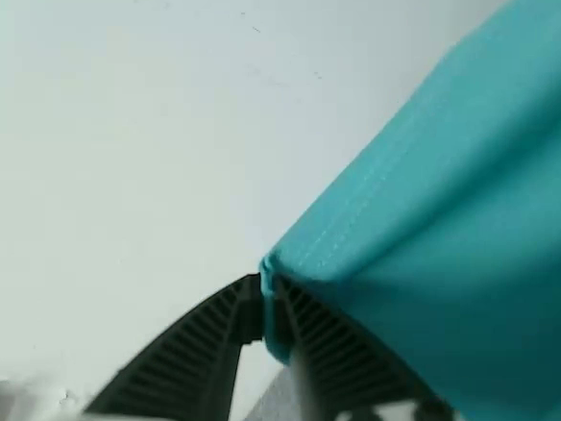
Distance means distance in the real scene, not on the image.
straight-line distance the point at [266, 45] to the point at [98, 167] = 15 cm
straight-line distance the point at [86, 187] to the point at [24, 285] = 11 cm
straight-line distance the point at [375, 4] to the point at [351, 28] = 2 cm
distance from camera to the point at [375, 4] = 29 cm
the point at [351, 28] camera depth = 30 cm
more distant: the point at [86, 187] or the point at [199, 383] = the point at [86, 187]
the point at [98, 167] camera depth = 32 cm
